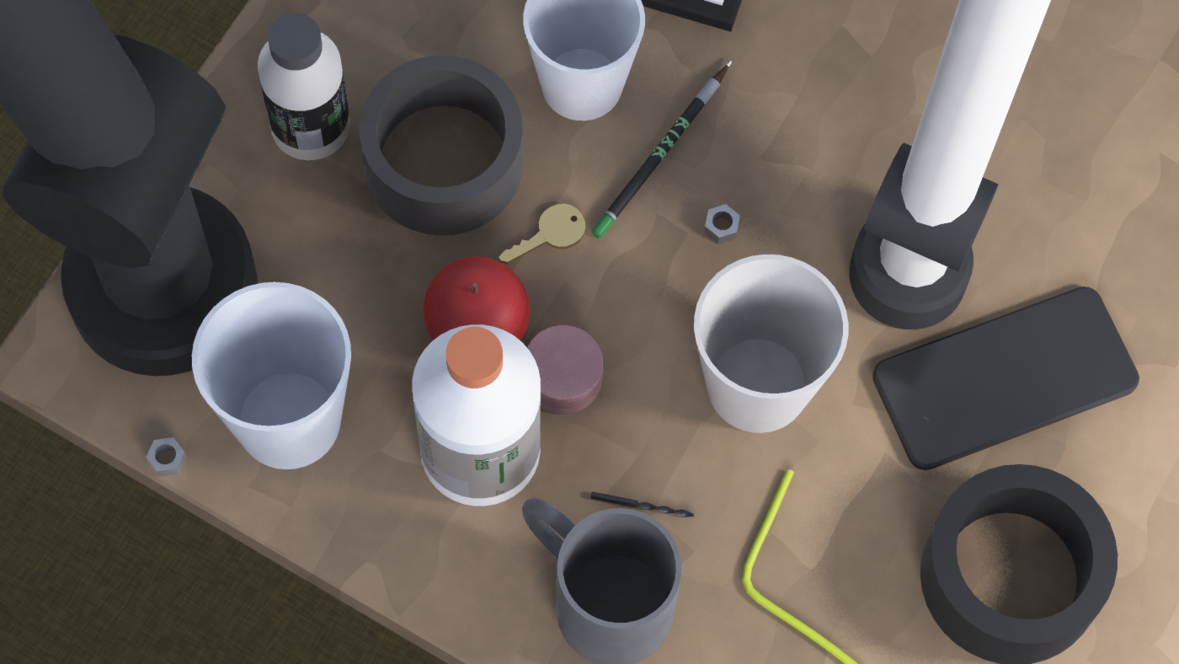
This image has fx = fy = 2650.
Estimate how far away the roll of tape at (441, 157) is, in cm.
157.8
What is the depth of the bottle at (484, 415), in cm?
142.0
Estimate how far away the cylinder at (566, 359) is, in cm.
153.6
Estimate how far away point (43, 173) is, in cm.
134.3
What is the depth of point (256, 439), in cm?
145.6
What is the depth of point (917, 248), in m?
1.48
